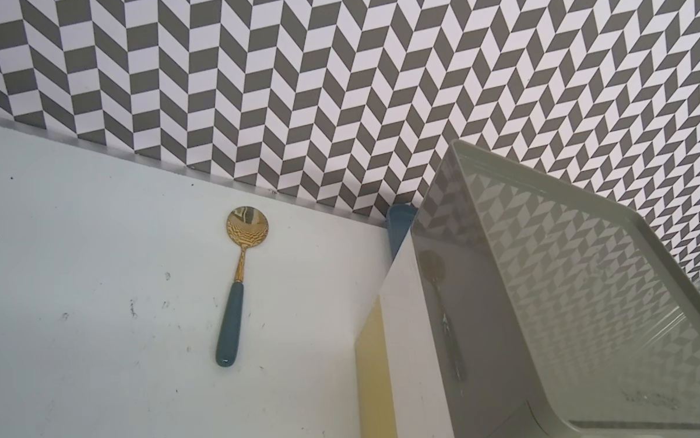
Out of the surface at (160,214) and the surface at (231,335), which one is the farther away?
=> It would be the surface at (160,214).
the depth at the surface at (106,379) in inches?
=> Maybe 12.4 inches.
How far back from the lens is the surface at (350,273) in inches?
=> It's 18.8 inches away.
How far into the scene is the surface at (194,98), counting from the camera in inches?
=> I'd say 19.1 inches.
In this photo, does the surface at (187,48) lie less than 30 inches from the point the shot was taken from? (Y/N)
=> Y
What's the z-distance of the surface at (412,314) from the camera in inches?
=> The camera is 10.7 inches from the surface at (412,314).
